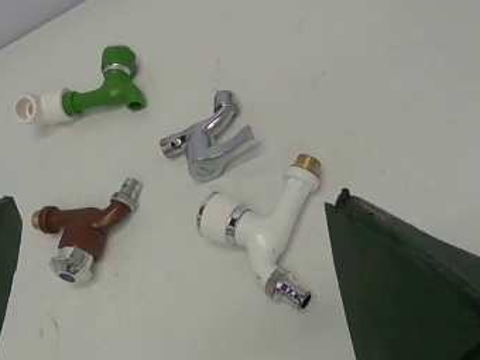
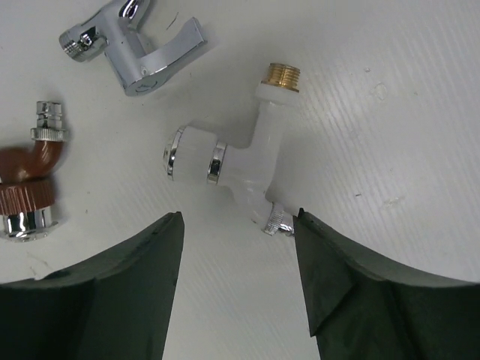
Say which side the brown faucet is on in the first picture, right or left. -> Left.
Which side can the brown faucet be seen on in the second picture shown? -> Left.
